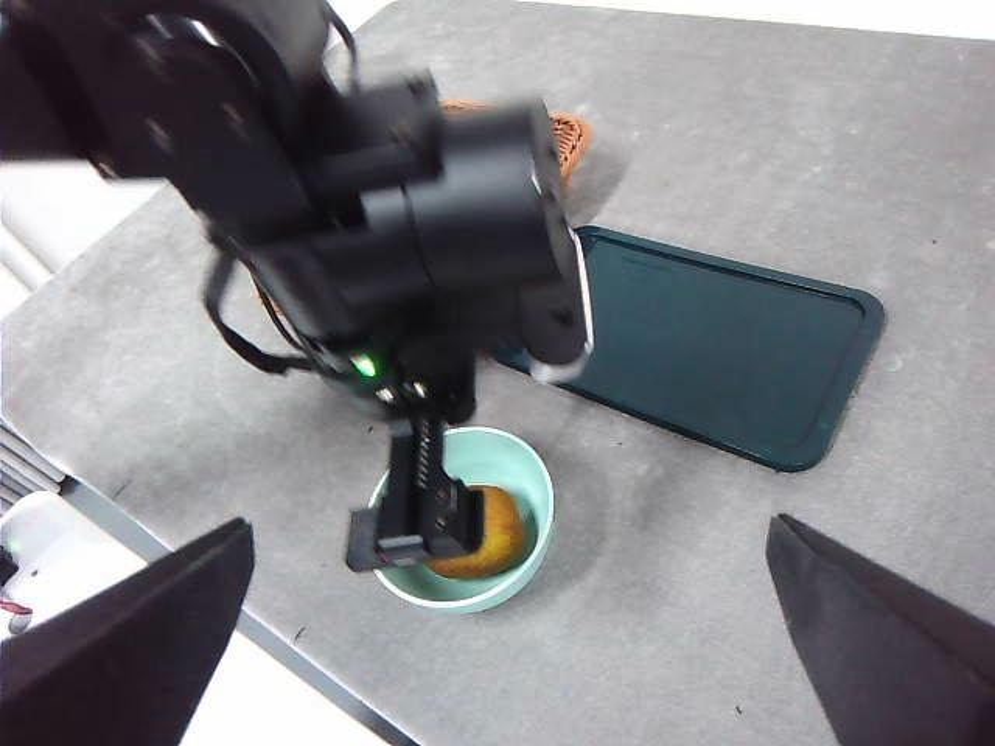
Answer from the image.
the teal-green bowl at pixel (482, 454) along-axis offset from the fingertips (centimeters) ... 31.3
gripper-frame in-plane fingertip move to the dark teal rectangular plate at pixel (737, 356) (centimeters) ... right by 16.6, down by 10.4
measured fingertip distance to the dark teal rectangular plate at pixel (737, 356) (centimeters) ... 42.5
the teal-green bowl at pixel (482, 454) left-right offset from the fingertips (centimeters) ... left by 1.8
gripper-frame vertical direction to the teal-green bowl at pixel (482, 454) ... down
